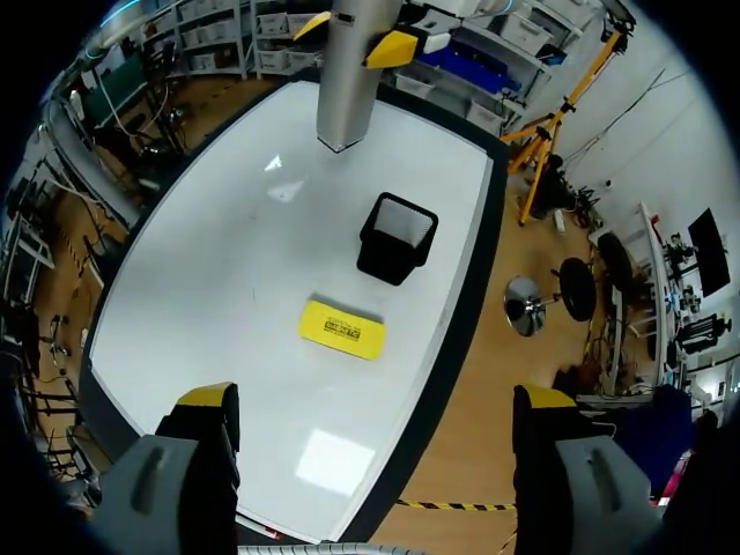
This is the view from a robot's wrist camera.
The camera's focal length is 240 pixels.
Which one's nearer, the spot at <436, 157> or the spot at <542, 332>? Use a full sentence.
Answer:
Of the spot at <436, 157> and the spot at <542, 332>, the one in front from the camera's view is the spot at <436, 157>.
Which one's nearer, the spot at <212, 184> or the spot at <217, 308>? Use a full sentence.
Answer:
Of the spot at <212, 184> and the spot at <217, 308>, the one in front from the camera's view is the spot at <217, 308>.
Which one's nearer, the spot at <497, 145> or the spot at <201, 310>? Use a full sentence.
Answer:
Of the spot at <497, 145> and the spot at <201, 310>, the one in front from the camera's view is the spot at <201, 310>.
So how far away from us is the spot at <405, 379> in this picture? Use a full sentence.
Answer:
The distance from the camera to the spot at <405, 379> is 12.7 inches.
